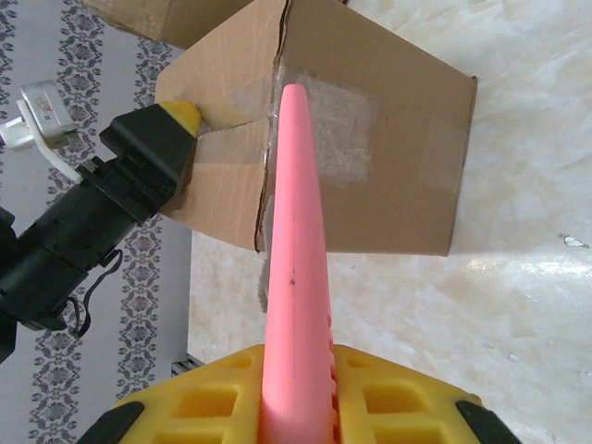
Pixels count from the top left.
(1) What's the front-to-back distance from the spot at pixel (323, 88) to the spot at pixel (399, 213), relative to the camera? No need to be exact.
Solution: 50 millimetres
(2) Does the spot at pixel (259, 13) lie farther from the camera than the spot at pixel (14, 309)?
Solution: no
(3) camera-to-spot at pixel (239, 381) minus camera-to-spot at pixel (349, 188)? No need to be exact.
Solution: -128 millimetres
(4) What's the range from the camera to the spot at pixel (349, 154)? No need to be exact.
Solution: 196 millimetres
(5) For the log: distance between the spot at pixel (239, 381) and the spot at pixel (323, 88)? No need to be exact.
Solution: 148 millimetres
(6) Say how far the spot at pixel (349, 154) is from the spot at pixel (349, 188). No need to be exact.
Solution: 19 millimetres
